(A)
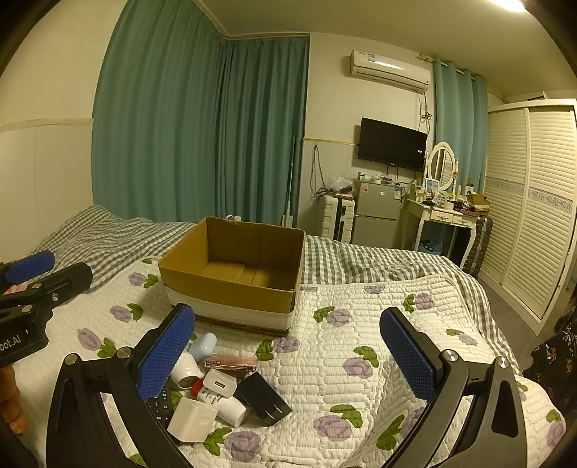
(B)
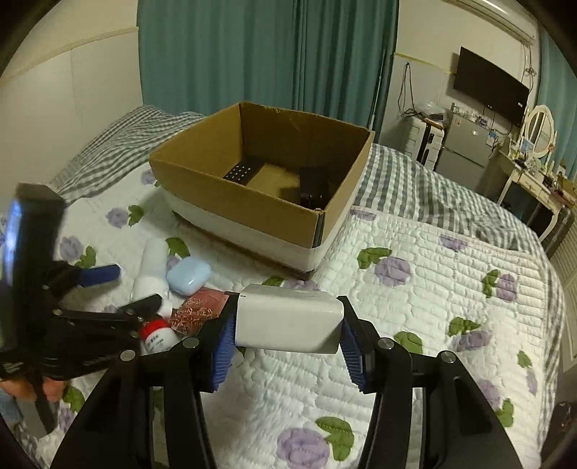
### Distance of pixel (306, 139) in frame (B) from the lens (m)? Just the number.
0.31

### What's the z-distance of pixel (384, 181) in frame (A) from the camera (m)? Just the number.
1.83

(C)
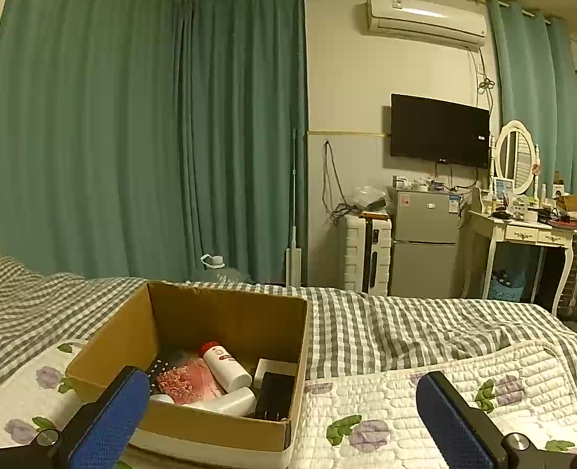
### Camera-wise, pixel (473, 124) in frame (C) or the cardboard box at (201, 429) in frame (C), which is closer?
cardboard box at (201, 429) in frame (C)

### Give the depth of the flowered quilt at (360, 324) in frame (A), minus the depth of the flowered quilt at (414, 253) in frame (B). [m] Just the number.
0.12

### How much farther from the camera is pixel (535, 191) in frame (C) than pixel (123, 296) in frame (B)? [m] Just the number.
1.62

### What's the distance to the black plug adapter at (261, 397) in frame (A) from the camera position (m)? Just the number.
0.22

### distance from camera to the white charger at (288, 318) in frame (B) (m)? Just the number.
0.09

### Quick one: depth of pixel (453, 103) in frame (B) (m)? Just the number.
1.19

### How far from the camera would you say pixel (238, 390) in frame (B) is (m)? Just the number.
0.17

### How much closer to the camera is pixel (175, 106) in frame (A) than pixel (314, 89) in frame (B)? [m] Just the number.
0.52

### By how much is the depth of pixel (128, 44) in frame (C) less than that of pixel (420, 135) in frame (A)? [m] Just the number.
0.37

